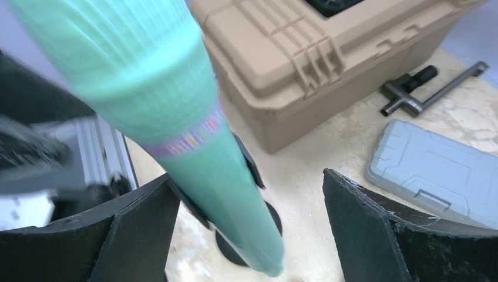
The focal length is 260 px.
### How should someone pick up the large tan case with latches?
Check the latches are shut first

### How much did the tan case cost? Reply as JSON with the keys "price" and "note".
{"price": null, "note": "The price can't be told from the photo."}

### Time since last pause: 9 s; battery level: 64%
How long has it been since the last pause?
9 seconds

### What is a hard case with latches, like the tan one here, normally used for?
Storing and protecting equipment

